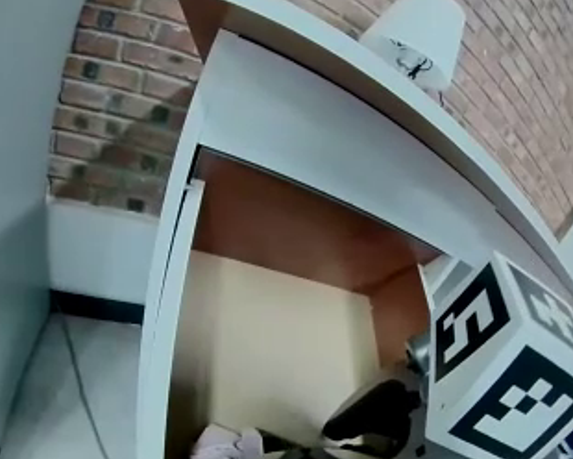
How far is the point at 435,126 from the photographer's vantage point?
17.6cm

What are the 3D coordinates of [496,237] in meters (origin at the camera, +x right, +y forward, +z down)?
(0.267, 0.315, -0.005)

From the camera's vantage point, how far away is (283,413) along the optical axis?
9.38 inches

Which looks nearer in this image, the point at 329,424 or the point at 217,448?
the point at 217,448

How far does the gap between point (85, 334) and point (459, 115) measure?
4.315ft

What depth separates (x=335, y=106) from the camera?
213mm

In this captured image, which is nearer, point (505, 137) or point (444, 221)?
point (444, 221)

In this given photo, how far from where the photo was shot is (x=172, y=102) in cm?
65.1

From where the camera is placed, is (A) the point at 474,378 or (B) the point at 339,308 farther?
(B) the point at 339,308

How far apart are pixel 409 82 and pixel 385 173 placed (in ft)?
0.31

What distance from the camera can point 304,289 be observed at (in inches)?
13.99

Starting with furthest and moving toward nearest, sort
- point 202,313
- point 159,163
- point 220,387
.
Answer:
point 159,163 → point 202,313 → point 220,387

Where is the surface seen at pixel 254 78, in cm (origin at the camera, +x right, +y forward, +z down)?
(-2.2, 19.5, -10.5)

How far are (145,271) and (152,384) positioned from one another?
70.2cm

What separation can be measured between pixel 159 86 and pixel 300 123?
0.57 m

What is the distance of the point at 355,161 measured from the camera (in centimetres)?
23.8

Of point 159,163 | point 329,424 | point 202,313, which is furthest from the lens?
point 159,163

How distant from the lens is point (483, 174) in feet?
0.69

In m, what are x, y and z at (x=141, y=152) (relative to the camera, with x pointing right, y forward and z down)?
(-0.350, 0.674, -0.202)

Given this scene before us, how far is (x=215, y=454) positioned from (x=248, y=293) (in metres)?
0.18

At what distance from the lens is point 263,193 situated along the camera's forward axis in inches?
10.43

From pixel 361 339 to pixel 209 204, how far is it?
25.7 cm

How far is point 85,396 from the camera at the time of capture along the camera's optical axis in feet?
1.69
